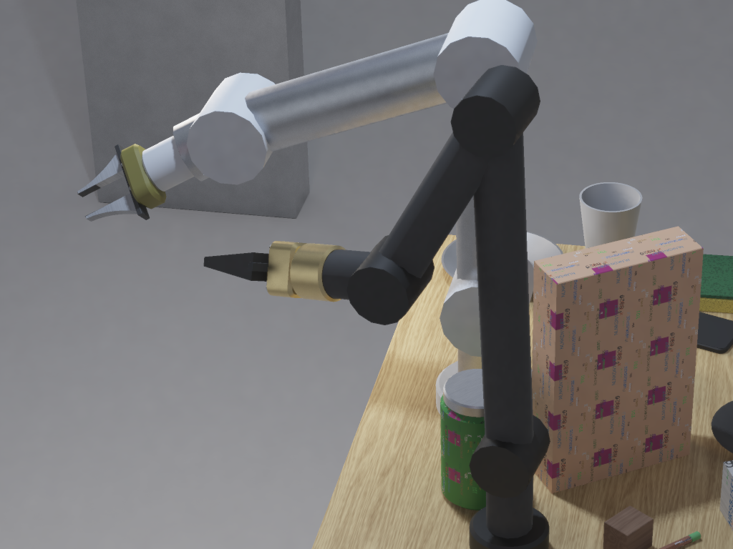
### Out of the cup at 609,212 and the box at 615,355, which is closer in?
the box

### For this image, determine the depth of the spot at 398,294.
Around 2.01 meters.

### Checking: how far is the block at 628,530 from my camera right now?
The depth is 2.20 meters.

